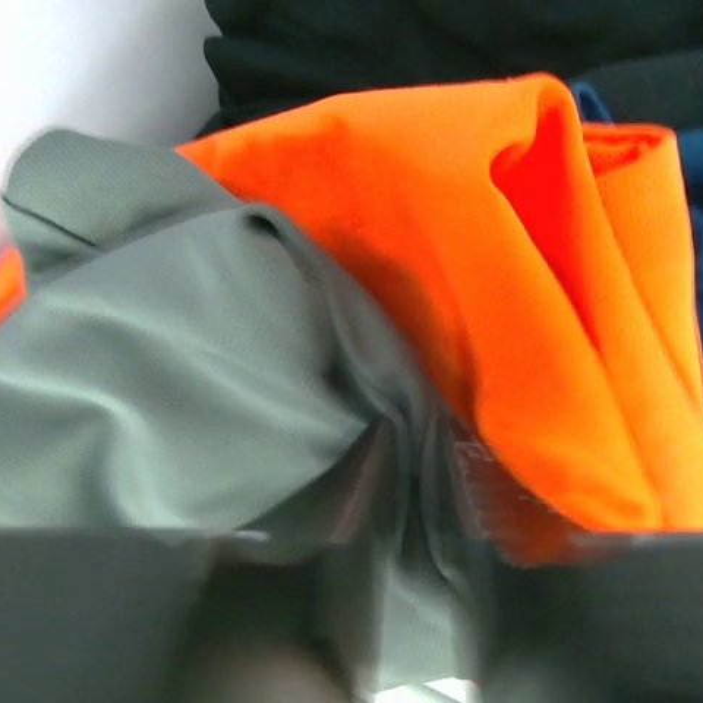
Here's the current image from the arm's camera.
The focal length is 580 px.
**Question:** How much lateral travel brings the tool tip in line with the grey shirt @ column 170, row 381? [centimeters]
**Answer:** The side-to-side move that centers the gripper on the grey shirt @ column 170, row 381 is 6.5 cm left.

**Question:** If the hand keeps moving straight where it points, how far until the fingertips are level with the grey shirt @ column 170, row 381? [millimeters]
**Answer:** Along where the gripper points, the separation between its tips and the grey shirt @ column 170, row 381 is 10 mm.

